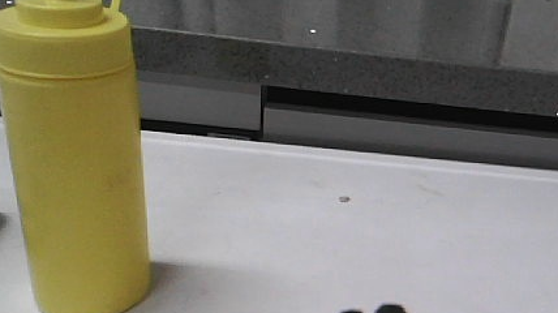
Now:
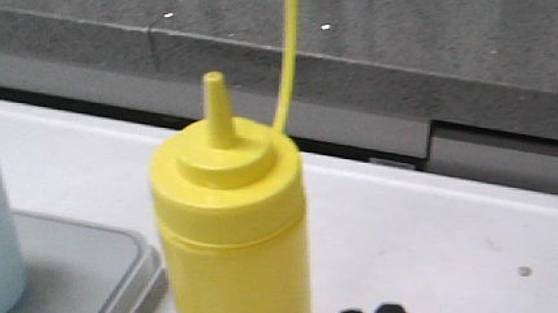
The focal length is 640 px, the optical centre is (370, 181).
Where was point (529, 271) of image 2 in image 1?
[348, 199]
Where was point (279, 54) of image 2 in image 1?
hidden
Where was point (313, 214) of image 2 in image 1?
[154, 169]
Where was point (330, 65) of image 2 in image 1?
[166, 38]
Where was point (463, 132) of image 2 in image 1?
[291, 103]
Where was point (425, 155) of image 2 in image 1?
[259, 127]
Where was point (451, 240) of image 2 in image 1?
[282, 183]
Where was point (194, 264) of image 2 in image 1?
[30, 96]
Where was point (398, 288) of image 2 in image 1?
[232, 215]
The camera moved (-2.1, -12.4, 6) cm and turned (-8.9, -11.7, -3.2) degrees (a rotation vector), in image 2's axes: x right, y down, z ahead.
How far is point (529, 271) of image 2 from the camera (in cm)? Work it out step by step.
In image 1: (348, 199)
Lens distortion: small
With the camera's turn undone = (348, 199) rotated by (8.9, 11.7, 3.2) degrees = (482, 101)
Disparity in y = 101 - 271 = -170 px
Pixels from centre = 101 - 181 = -80 px
Depth = (focal length * move down - pixels from centre * move ahead) / disparity = (640 * (-12.4) - (-80) * 6) / (-170) = (-7936 - (-480)) / (-170) = -7456 / (-170) = 43.9 cm
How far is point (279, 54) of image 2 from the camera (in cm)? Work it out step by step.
In image 1: hidden, so can't triangulate
Estimated depth ≈ 48.6 cm
